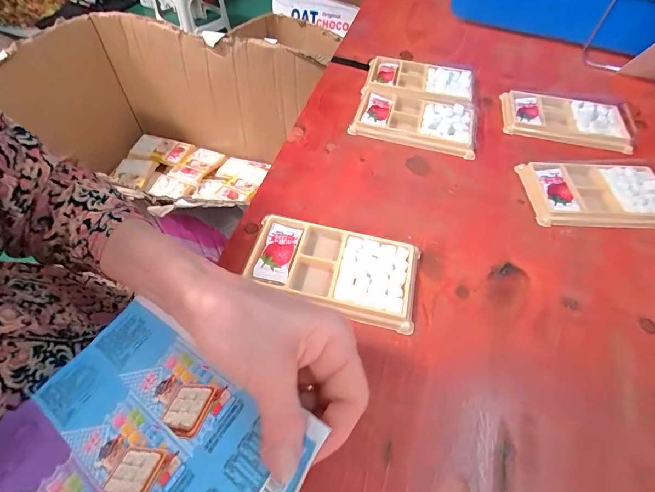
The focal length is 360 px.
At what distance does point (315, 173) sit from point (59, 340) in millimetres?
259

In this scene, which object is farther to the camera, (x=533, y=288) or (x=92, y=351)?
(x=533, y=288)

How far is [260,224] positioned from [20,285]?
0.205m

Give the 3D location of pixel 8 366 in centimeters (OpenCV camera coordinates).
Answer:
(-21.9, 8.3, 24.7)

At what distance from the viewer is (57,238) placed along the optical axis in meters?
0.262

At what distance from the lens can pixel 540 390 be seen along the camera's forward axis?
0.238m

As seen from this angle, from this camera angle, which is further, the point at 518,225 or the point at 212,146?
the point at 212,146

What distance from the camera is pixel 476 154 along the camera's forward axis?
15.20 inches

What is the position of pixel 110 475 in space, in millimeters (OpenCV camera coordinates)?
(-116, 123, 192)

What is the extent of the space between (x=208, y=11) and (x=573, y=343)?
94.76 inches

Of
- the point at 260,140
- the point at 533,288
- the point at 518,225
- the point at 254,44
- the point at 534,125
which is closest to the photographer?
the point at 533,288

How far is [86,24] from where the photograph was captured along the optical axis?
724 mm

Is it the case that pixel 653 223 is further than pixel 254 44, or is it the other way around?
pixel 254 44

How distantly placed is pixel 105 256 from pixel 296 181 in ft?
0.592

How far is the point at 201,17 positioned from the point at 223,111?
1725 millimetres

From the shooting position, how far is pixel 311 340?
0.598 ft

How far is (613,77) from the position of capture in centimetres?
51.1

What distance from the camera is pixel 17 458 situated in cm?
20.4

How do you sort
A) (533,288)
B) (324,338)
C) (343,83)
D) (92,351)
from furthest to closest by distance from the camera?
(343,83), (533,288), (92,351), (324,338)

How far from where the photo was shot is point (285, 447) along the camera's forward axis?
0.564 feet

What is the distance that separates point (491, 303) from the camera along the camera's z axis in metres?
0.283

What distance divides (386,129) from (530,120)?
17.6 cm

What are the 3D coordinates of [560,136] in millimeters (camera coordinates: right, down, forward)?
(263, -124, 404)
